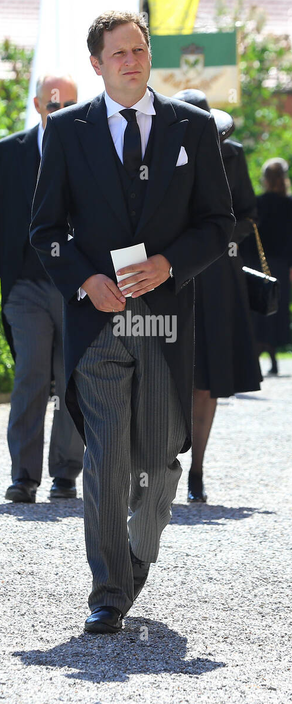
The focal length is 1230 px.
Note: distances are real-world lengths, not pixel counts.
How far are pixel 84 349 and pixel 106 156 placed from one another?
0.63m

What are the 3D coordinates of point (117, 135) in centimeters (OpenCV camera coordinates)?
(-9, -72, 406)

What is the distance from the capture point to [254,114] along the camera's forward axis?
2126 centimetres

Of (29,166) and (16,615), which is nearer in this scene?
(16,615)

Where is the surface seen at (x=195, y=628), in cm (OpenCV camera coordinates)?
(17, 94, 415)

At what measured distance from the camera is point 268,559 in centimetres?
520

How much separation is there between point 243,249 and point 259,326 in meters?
2.24

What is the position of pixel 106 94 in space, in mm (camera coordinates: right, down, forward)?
(-131, -855, 4076)

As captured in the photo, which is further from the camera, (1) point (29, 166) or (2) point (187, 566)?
(1) point (29, 166)

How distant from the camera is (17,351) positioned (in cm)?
655

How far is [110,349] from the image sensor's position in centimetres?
395

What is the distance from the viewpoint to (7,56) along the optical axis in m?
20.8

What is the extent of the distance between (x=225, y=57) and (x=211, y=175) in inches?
246

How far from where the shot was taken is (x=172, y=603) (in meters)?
4.47

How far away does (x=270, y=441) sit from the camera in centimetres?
916

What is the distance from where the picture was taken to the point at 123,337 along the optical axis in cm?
396

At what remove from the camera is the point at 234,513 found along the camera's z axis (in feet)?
20.7

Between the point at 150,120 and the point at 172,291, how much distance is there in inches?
22.7

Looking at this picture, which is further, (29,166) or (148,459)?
(29,166)

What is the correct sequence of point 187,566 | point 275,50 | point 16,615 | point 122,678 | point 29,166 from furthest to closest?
point 275,50, point 29,166, point 187,566, point 16,615, point 122,678

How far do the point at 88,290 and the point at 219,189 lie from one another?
60 cm

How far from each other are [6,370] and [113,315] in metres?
7.10

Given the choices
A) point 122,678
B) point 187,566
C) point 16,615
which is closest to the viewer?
point 122,678
